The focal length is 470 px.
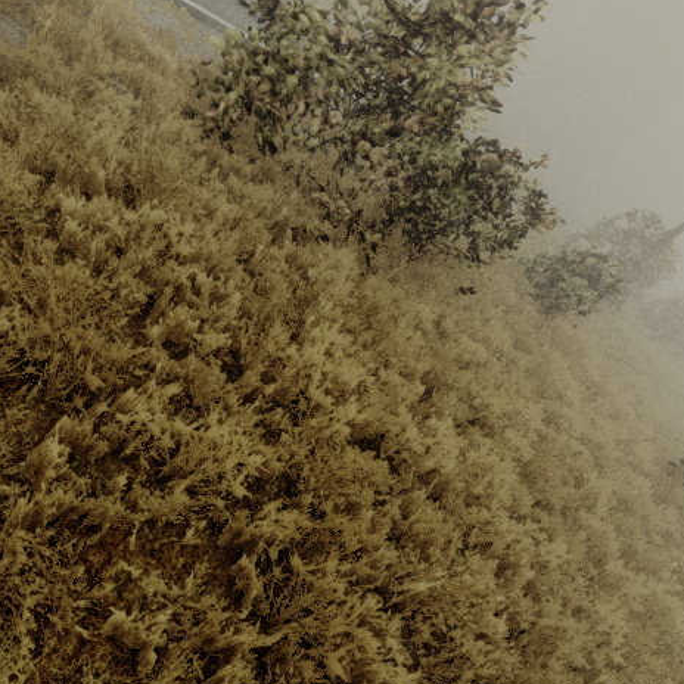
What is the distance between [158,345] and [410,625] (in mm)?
2989

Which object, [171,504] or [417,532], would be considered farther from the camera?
[417,532]

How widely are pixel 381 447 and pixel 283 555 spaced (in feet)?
5.94

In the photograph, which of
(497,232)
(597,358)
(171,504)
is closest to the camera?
(171,504)

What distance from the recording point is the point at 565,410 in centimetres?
800

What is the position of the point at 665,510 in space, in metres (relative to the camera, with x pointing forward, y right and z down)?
(8.14, 5.54, 2.92)

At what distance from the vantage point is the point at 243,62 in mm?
5203

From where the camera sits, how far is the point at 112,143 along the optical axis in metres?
4.42

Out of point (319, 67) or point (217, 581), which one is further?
point (319, 67)

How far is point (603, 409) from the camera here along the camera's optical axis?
9632mm

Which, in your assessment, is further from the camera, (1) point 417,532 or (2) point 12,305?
(1) point 417,532

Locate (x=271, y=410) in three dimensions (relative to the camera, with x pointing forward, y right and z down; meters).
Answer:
(4.19, -0.63, 0.62)

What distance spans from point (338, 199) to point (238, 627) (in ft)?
18.9

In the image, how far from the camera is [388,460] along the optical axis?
4.83 meters

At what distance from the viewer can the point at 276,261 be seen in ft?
18.4

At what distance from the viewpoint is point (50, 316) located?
274cm

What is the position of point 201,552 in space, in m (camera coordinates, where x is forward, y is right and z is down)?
(2.98, -0.92, 1.37)

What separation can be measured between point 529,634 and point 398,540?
145 centimetres

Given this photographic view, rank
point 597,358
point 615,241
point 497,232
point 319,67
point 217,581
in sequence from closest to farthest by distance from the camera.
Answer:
point 217,581 → point 319,67 → point 497,232 → point 597,358 → point 615,241

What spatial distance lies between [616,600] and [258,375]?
4.76 meters

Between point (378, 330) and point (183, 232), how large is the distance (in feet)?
8.79
